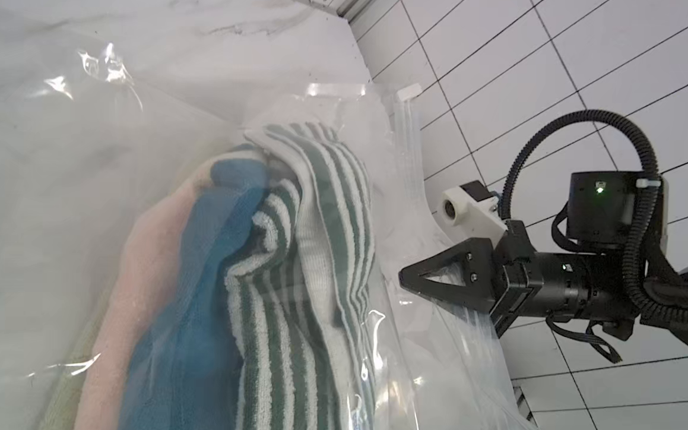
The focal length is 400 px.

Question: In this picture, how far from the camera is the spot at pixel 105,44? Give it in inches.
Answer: 14.1 in, roughly.

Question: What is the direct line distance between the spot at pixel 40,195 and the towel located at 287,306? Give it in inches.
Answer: Straight line: 8.1 in.

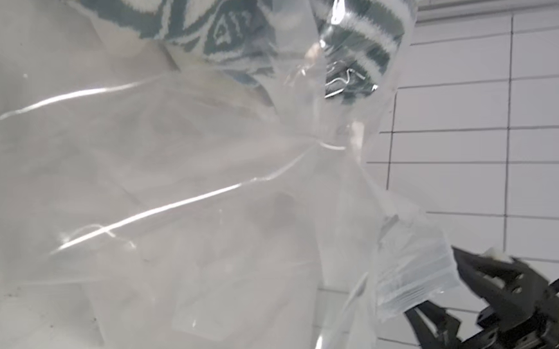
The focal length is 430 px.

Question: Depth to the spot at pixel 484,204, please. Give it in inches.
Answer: Its depth is about 29.8 in.

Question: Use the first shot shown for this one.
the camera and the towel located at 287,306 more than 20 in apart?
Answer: Nope

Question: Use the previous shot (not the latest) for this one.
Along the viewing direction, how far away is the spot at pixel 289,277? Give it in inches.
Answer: Around 9.1 in.

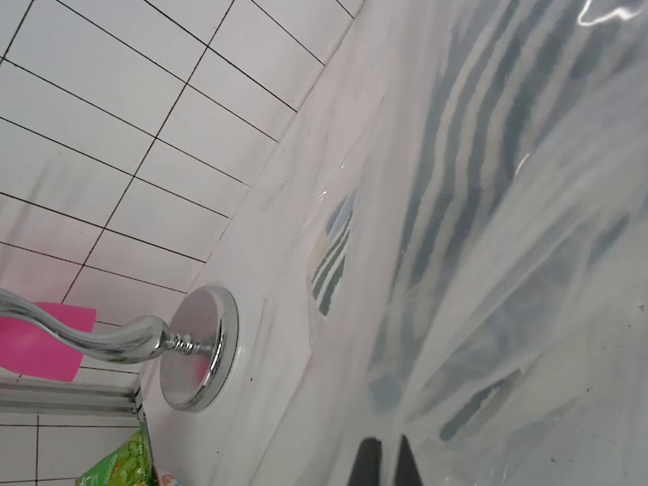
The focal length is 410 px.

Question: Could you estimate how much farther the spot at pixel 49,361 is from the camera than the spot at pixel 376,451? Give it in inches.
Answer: I'd say 17.0 in.

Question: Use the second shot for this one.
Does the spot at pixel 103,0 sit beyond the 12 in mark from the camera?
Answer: Nope

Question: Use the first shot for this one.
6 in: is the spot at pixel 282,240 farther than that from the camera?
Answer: Yep

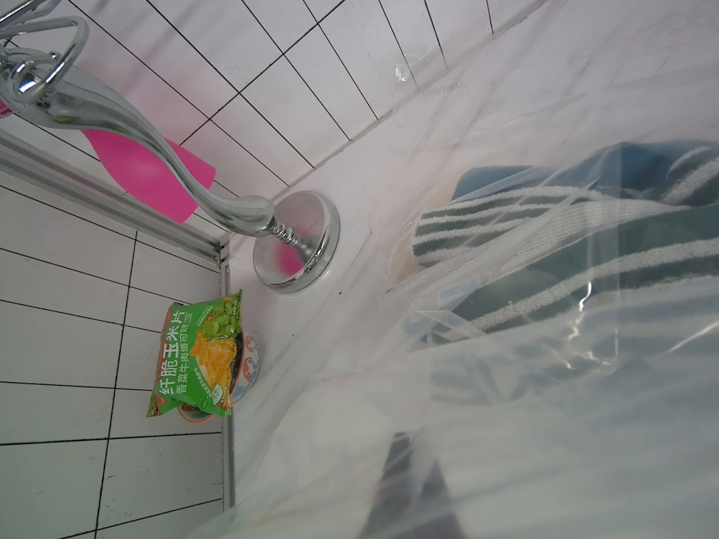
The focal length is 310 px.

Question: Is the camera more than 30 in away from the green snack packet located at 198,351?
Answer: Nope

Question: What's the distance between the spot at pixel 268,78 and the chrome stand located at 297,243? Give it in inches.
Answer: 8.6 in

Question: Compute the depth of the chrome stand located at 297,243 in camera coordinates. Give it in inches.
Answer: 17.0 in from the camera.

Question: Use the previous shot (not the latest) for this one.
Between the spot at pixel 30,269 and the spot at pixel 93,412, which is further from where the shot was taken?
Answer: The spot at pixel 93,412 is further away.

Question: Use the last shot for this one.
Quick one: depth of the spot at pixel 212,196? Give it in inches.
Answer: The camera is 14.7 in from the spot at pixel 212,196.

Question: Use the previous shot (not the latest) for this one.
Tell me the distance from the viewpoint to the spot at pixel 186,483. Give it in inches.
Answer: The camera is 19.1 in from the spot at pixel 186,483.

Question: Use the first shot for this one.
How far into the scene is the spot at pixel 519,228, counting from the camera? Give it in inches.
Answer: 14.6 in from the camera.

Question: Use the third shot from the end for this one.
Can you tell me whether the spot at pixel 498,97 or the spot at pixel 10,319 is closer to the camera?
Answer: The spot at pixel 10,319 is closest.

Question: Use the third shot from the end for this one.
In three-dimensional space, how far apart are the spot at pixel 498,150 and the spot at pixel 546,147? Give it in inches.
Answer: 2.3 in

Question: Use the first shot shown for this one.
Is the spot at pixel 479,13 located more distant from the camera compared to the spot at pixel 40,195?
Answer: Yep

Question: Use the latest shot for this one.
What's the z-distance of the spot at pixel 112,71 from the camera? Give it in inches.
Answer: Somewhere near 16.3 in.

